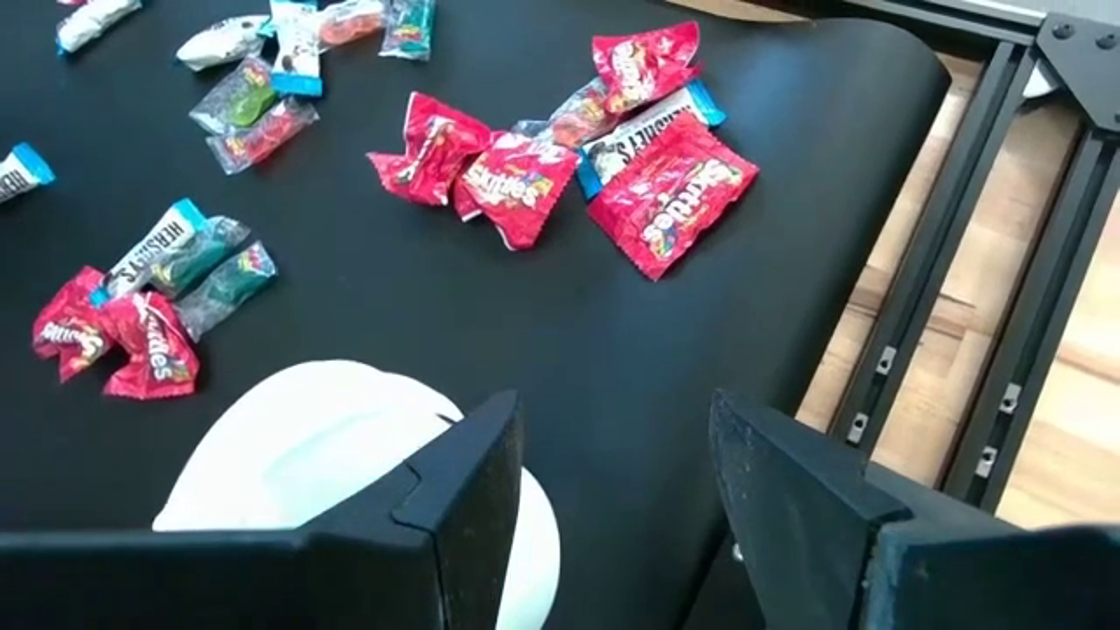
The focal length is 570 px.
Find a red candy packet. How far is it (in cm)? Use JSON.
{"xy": [674, 189], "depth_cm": 31.8}
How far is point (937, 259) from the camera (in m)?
0.29
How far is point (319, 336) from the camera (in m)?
0.36
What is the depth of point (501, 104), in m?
0.38
